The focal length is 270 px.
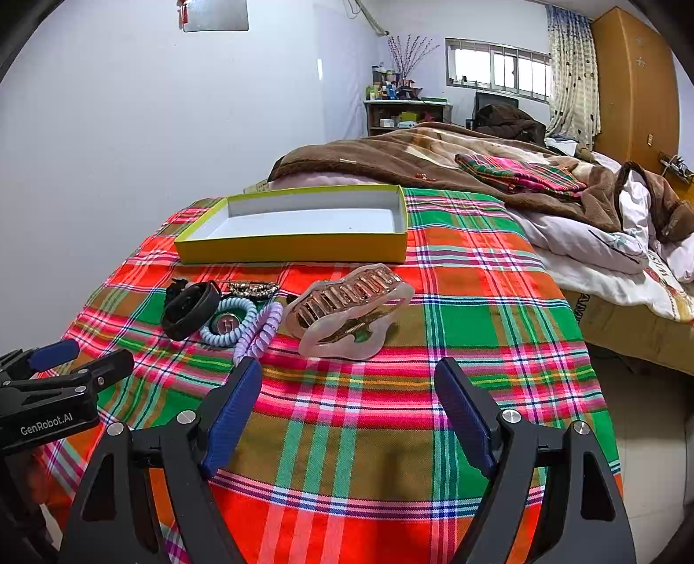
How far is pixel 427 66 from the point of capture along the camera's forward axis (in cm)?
191.7

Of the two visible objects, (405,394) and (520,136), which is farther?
(520,136)

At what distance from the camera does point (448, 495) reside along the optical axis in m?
0.10

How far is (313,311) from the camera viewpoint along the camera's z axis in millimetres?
159

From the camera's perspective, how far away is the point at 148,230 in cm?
83.5

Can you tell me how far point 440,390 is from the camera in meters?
0.10

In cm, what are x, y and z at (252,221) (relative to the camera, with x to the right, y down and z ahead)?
(-14.0, -9.0, 37.9)

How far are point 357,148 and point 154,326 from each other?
2.047 ft

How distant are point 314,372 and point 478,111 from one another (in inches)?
102.87

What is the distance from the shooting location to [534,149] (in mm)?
1259

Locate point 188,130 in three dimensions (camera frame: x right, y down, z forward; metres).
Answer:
(-0.654, -0.635, 0.850)

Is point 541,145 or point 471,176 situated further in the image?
point 541,145

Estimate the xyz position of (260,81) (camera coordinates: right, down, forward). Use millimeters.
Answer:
(-445, -1052, 1072)

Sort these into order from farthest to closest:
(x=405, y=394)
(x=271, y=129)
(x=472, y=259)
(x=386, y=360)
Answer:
1. (x=271, y=129)
2. (x=472, y=259)
3. (x=386, y=360)
4. (x=405, y=394)

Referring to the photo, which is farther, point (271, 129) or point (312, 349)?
point (271, 129)

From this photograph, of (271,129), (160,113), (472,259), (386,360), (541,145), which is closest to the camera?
(386,360)

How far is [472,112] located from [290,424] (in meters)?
2.81

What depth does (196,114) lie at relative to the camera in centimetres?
85.2

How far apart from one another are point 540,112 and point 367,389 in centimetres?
282.6

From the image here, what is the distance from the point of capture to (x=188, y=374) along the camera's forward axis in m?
0.17

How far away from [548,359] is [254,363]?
0.20m

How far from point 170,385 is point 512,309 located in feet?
0.93

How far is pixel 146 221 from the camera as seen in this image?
0.82 meters
